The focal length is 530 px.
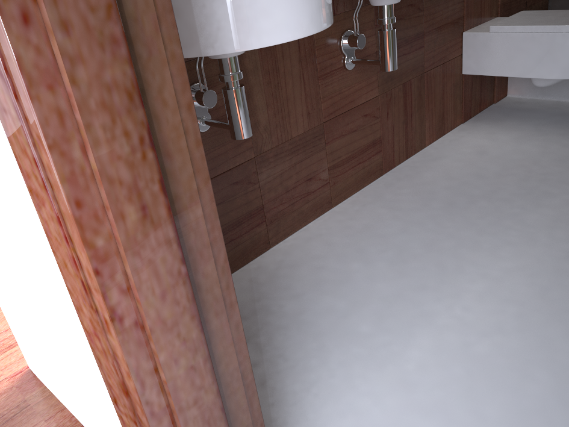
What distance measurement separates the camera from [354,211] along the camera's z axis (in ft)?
6.11

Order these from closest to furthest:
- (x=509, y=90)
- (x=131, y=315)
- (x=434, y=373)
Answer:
1. (x=131, y=315)
2. (x=434, y=373)
3. (x=509, y=90)

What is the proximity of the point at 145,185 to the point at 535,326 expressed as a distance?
3.49 ft

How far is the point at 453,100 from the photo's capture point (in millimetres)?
2363

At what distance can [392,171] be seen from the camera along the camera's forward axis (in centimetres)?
212

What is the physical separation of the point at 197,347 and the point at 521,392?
2.55 ft

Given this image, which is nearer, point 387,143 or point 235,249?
point 235,249

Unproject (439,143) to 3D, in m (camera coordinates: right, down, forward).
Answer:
(0.66, -0.30, 2.30)

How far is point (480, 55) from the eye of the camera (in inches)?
89.1

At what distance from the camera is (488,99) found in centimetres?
260

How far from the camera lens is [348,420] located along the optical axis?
1076 millimetres

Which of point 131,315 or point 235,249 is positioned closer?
point 131,315

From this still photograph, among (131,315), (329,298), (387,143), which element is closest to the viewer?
(131,315)

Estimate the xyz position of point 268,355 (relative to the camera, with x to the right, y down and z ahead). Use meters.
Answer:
(-0.04, 0.34, 1.28)

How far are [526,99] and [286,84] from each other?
1.61 metres

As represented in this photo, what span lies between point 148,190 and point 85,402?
2.27ft

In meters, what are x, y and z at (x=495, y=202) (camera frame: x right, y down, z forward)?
(0.70, -0.04, 1.78)

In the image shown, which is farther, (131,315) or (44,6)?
(131,315)

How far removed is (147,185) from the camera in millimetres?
510

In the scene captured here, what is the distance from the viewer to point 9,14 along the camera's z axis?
40 cm

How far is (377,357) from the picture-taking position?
4.01 ft

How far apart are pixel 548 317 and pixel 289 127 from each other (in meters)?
0.88

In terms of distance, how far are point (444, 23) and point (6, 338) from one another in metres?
1.92
